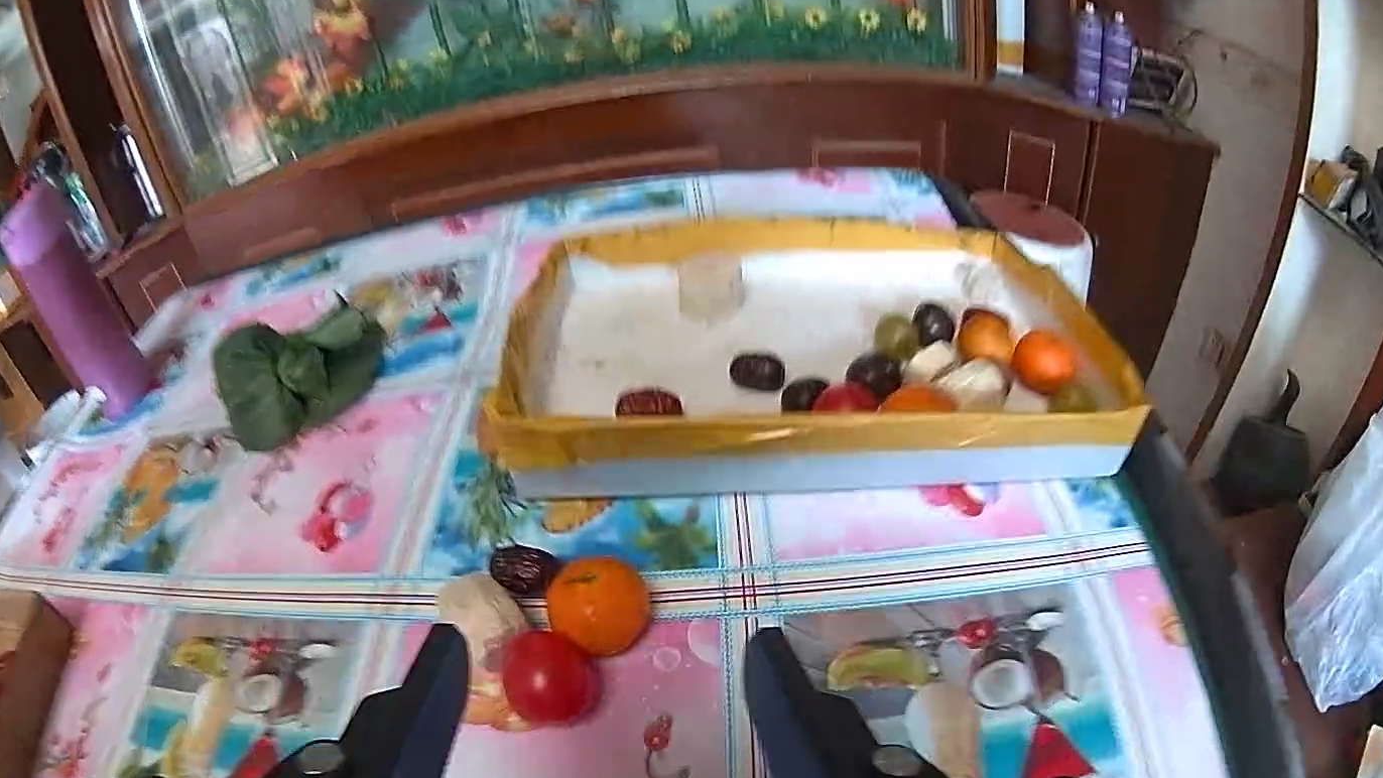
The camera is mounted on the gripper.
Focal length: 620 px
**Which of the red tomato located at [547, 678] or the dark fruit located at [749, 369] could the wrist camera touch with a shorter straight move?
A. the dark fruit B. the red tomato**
B.

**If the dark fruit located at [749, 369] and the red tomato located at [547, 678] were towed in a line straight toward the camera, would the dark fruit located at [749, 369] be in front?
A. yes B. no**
B.

